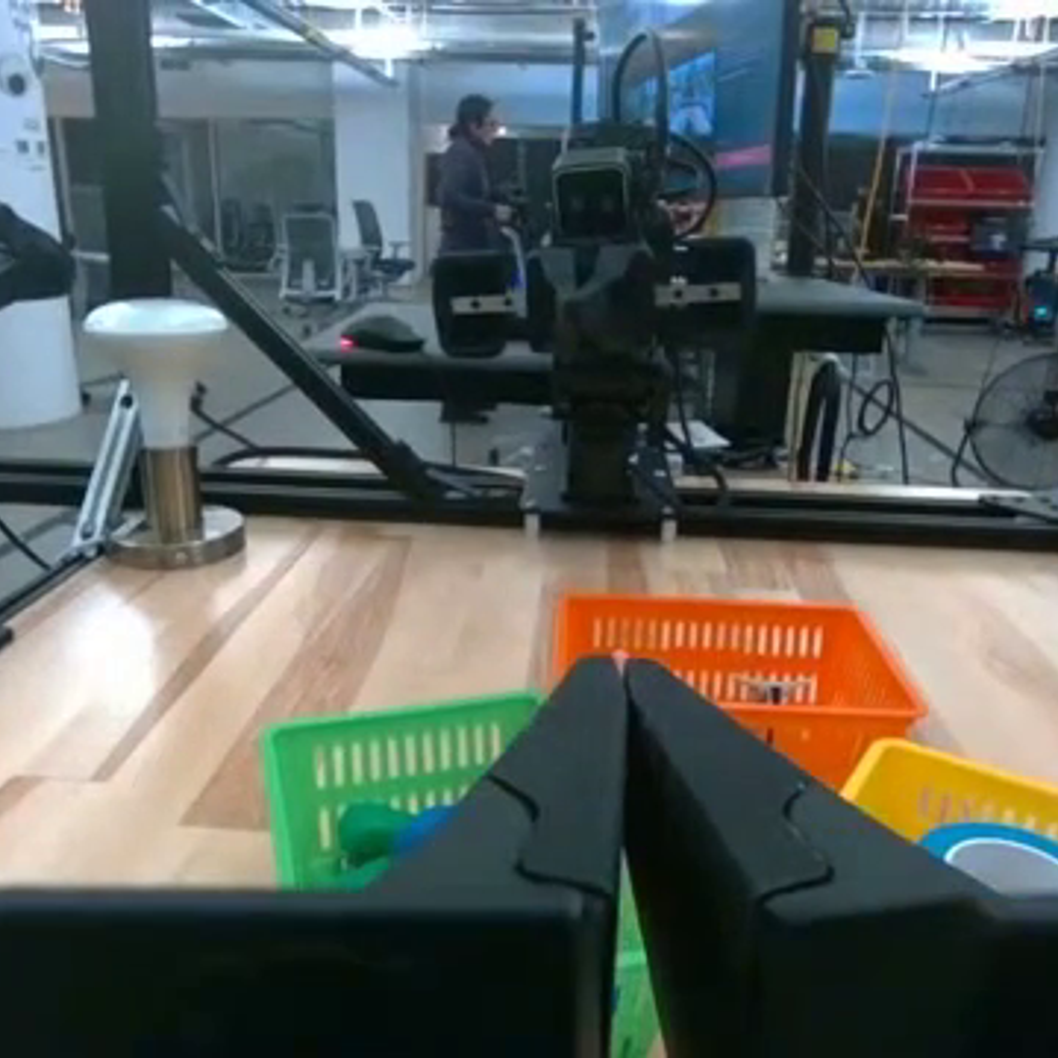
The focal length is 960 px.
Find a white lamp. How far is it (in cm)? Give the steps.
Pixel: (154, 333)
Opposite edges: (153, 301), (176, 565)
Span in pixels = sqrt((176 - 153)**2 + (565 - 301)**2) = 265 px
True span ~ 18.0 cm
Distance from the camera = focal length * true span / span in pixels = 960 * 18.0 / 265 = 65.2 cm
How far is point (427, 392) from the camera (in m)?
1.147
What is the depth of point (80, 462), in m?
0.804
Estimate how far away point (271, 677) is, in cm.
51.6
